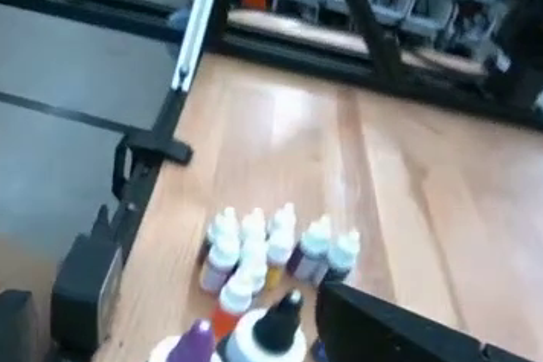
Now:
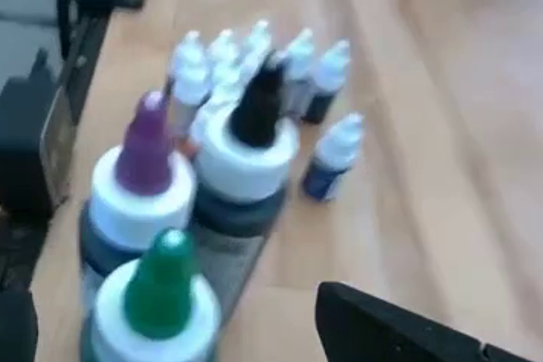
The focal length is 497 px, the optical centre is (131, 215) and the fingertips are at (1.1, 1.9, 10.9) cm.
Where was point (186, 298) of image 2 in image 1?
out of view
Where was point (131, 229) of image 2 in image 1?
out of view
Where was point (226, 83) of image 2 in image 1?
[254, 256]
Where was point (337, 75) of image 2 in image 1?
[350, 258]
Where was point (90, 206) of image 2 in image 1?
out of view
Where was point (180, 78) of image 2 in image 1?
[216, 244]
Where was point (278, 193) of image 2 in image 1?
out of view
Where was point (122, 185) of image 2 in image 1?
out of view
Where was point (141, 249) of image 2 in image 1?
out of view
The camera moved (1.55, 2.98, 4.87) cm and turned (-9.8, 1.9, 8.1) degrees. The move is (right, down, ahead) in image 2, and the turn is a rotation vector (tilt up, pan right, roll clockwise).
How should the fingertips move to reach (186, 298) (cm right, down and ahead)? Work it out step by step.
In image 1: out of view, so can't triangulate
Depth by eye ≈ 9.8 cm
Right of the camera = (x - centre x) · depth / focal length = (186 - 131) · 9.8 / 497 = 1.1 cm
Down from the camera = (y - centre y) · depth / focal length = (298 - 215) · 9.8 / 497 = 1.6 cm
Offset = (right, down, depth) - fingertips = (1.1, 1.6, 9.8) - (1.1, 1.9, 10.9) = (0.0, -0.3, -1.1) cm
Would closing now pinch that exact spot? yes
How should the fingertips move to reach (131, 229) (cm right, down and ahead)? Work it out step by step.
In image 1: out of view, so can't triangulate
Depth by eye ≈ 12.5 cm
Right of the camera = (x - centre x) · depth / focal length = (131 - 131) · 12.5 / 497 = 0.0 cm
Down from the camera = (y - centre y) · depth / focal length = (229 - 215) · 12.5 / 497 = 0.4 cm
Offset = (right, down, depth) - fingertips = (0.0, 0.4, 12.5) - (1.1, 1.9, 10.9) = (-1.1, -1.5, 1.6) cm
Would closing now pinch that exact spot? no
